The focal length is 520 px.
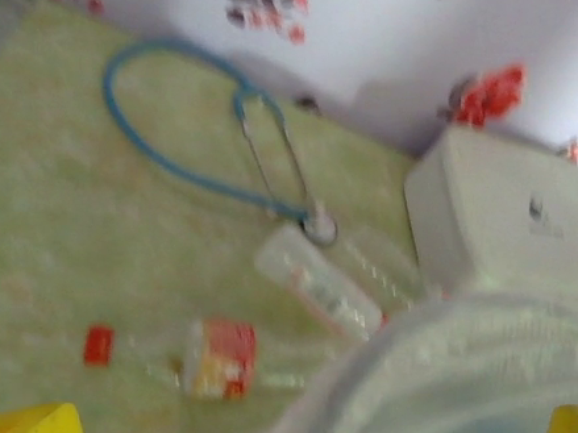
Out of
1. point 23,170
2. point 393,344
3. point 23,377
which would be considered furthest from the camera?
point 23,170

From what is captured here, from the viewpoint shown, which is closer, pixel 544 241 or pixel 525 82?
pixel 544 241

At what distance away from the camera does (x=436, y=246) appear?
0.587 meters

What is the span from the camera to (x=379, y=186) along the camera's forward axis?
2.179 feet

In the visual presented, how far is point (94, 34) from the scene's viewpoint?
0.606 metres

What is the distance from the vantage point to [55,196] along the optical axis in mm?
482

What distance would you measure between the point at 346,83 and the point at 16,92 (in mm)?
380

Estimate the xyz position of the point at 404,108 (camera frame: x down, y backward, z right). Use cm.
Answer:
(-14.4, -69.1, 15.5)

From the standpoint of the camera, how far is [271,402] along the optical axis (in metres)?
0.457

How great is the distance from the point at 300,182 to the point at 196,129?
13.3cm

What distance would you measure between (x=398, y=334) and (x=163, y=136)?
1.412ft

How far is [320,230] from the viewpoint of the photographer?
1.889ft

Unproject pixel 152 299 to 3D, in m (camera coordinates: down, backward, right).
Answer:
(0.075, -0.466, -0.123)

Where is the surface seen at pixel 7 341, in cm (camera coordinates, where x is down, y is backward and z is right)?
(9.7, -40.3, -21.8)

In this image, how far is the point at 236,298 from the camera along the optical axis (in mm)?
500

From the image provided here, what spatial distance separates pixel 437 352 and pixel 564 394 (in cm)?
9.4

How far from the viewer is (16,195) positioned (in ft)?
1.537

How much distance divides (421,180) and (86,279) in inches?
15.82

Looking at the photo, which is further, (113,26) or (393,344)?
(113,26)

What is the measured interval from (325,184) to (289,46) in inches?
6.97

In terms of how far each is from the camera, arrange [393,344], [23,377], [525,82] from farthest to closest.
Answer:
1. [525,82]
2. [23,377]
3. [393,344]

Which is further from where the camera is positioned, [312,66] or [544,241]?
[312,66]

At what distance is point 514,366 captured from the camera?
259 mm
